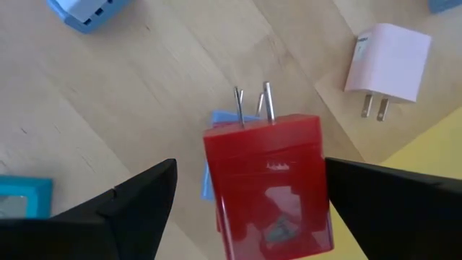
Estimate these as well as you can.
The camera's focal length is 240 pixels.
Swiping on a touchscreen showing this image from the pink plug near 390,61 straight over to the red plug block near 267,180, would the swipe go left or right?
left
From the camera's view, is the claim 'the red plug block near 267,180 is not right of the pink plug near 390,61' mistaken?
no
